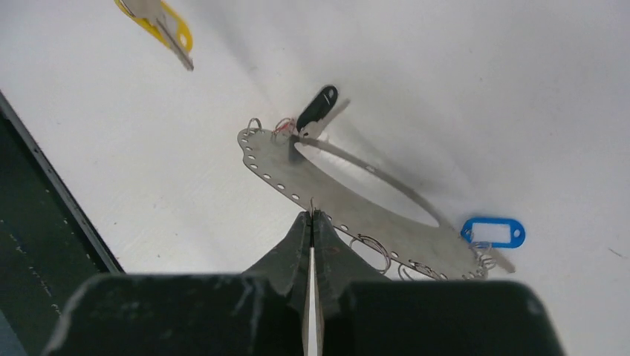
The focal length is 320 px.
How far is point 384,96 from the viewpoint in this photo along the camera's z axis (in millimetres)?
265

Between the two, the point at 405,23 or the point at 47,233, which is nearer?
the point at 405,23

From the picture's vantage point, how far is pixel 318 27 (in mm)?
276

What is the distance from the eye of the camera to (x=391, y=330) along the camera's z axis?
30mm

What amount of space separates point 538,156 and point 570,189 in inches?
1.30

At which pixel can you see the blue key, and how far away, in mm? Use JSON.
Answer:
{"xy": [494, 231], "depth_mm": 249}

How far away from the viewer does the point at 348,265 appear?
0.085m

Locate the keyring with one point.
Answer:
(278, 167)

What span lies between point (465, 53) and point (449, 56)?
0.49 inches

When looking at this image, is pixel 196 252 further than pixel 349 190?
Yes

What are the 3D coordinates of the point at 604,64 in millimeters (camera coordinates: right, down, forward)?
(211, -85, 232)

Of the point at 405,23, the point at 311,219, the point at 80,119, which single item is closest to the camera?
the point at 311,219

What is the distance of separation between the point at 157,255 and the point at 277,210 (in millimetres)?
131

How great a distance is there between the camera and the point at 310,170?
0.270 meters

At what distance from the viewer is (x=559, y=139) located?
0.784ft

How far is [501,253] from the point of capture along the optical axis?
24.8cm

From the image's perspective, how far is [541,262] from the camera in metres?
0.242

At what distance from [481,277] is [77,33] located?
44.2 centimetres

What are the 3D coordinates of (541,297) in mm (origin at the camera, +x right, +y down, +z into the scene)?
(173, 89, 242)
